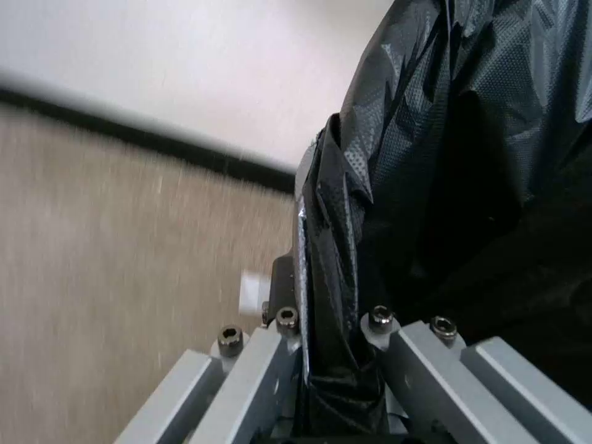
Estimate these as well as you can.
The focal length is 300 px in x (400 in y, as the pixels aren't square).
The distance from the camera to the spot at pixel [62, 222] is 0.46 metres.
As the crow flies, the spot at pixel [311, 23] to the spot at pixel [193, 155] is 0.27 metres.
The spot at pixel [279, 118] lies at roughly 0.48 metres from the camera.
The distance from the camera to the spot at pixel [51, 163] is 0.49 metres.
